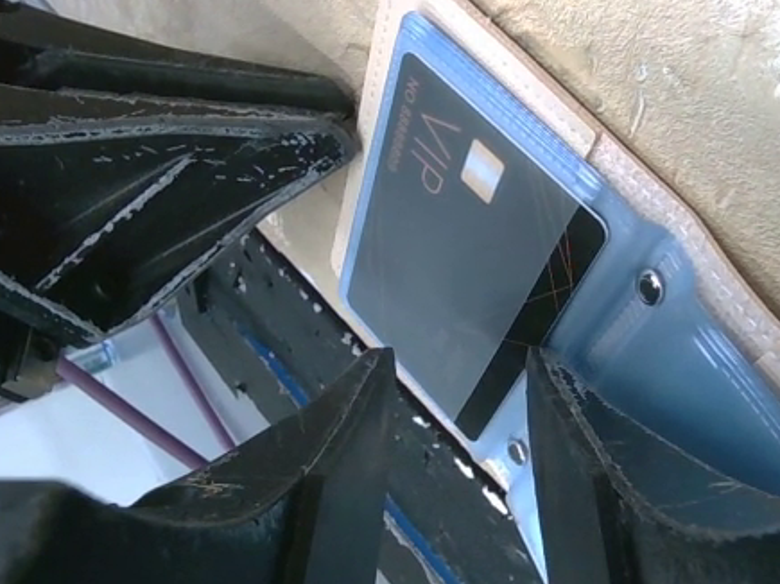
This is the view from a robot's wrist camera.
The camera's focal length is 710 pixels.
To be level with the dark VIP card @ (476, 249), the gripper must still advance 17 mm.
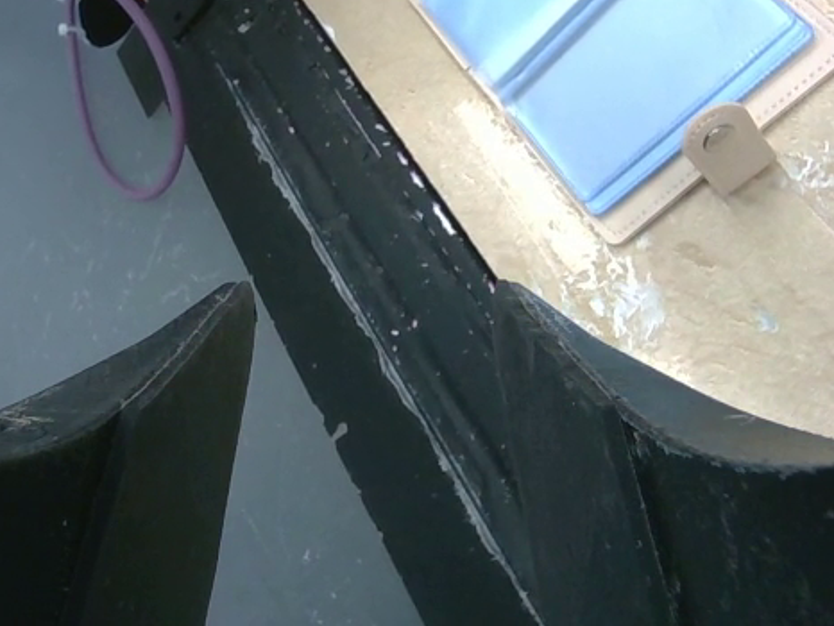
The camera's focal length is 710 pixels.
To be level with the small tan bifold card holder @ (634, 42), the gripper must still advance 139 mm.
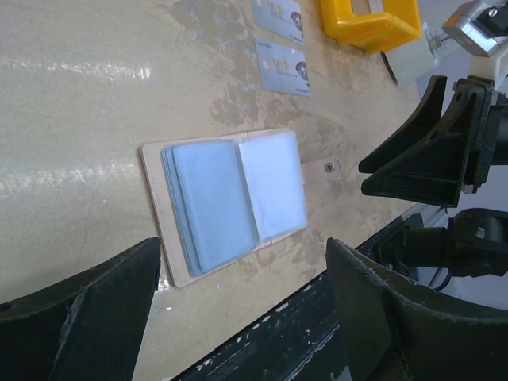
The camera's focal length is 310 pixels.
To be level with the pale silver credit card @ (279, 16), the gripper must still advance 295 mm.
